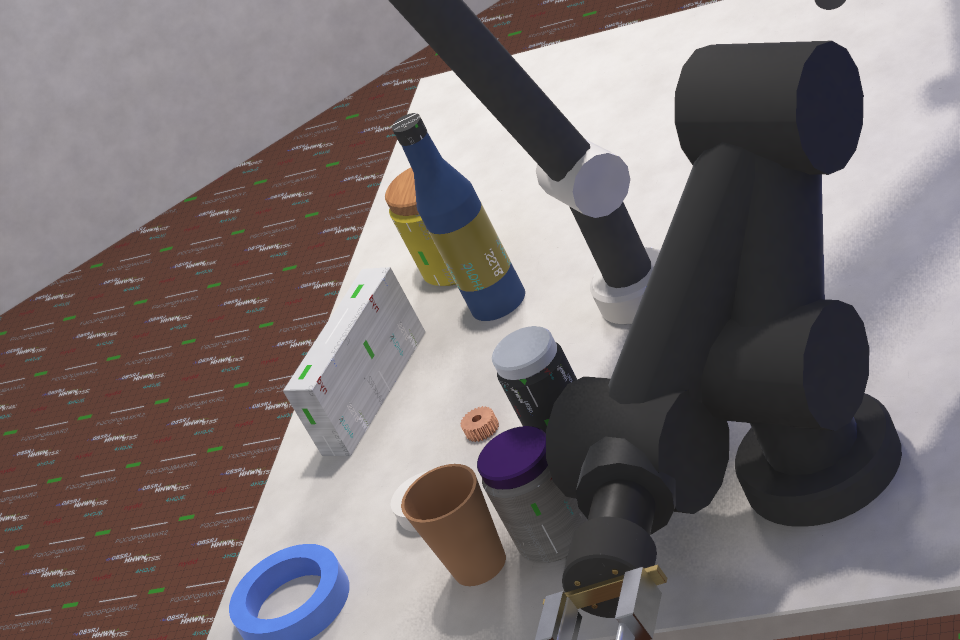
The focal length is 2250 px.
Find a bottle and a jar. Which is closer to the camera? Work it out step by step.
Bottle: pixel (459, 226), depth ≈ 221.0 cm
Jar: pixel (528, 494), depth ≈ 189.6 cm
Compare the depths: 189.6 < 221.0
Closer to the camera: jar
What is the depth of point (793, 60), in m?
1.74
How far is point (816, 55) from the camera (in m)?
1.75
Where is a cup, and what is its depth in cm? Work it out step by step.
Position in the image: (455, 523)
Opposite edges: (430, 470), (474, 585)
Size in the image = √((474 − 430)² + (585 − 470)²) = 123 px
Actual size ≈ 10.7 cm
Depth = focal length × actual size / size in the image = 2250 × 10.7 / 123 = 195.7 cm
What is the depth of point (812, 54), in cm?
174.0
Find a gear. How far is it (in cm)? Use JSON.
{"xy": [479, 424], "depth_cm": 212.1}
